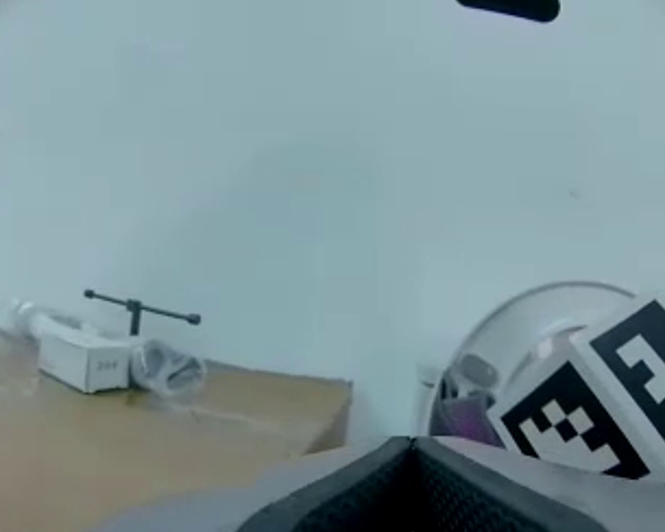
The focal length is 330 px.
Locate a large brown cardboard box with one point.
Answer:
(25, 463)

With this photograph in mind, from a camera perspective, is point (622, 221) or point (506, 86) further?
point (506, 86)

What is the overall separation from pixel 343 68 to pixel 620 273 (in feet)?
2.312

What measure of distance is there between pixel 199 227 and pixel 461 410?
56.2cm

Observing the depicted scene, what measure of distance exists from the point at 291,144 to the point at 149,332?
44.5 cm

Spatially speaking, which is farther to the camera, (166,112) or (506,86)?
(166,112)

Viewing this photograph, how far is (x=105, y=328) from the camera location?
59.4cm

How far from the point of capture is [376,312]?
21.36 inches

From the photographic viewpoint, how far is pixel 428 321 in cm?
52.4

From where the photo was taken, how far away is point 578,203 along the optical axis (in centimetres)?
51.4

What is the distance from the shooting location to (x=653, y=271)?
0.459 m

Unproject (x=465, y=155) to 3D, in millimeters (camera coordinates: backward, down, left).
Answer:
(-570, -212, -244)

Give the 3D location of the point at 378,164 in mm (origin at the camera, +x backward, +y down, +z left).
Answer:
(-594, -189, -81)

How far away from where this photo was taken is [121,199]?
0.679 metres

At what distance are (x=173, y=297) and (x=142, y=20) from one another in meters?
0.850

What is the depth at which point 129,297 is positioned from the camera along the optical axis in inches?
24.71

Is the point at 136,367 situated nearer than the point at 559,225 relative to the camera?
Yes

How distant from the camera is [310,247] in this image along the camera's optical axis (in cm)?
58.3
